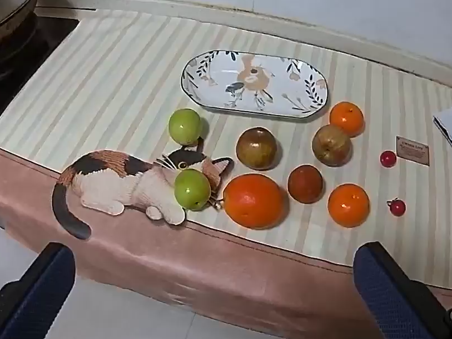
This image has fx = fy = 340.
The green fruit at (x=189, y=188) is bigger than the plate at (x=242, y=82) in real life: true or false?
1. true 2. false
2
Suppose the robot is aiming for the green fruit at (x=189, y=188) but is positioned above the printed cat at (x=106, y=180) by mistake. To fix this, should it move right or left?
1. right 2. left
1
A box must be placed so both the printed cat and the green fruit at (x=189, y=188) are to its right in the image. Which one should it sit just beside, the green fruit at (x=189, y=188) or the printed cat?
1. the green fruit 2. the printed cat
2
Set down on a tray, which would leave less free space on it, the green fruit at (x=189, y=188) or the plate at (x=242, y=82)?
1. the green fruit 2. the plate
2
